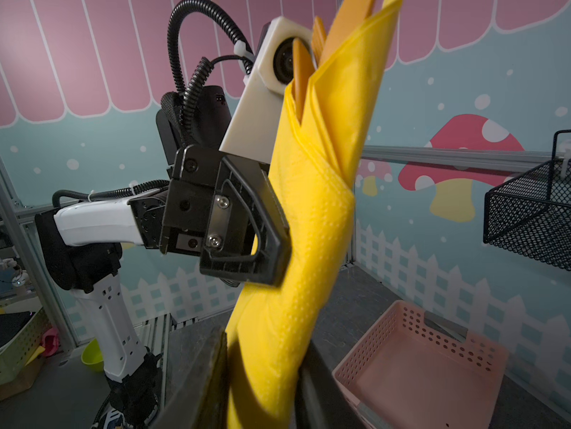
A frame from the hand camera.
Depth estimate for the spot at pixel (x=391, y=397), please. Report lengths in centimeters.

53.3 centimetres

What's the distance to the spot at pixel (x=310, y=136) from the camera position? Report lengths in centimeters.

7.1 centimetres

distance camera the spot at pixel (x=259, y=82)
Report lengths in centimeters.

13.2 centimetres

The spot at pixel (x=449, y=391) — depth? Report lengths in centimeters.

54.1 centimetres

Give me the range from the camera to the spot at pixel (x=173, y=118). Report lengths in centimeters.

19.4 centimetres

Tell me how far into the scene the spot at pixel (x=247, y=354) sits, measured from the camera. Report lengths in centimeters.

8.2 centimetres

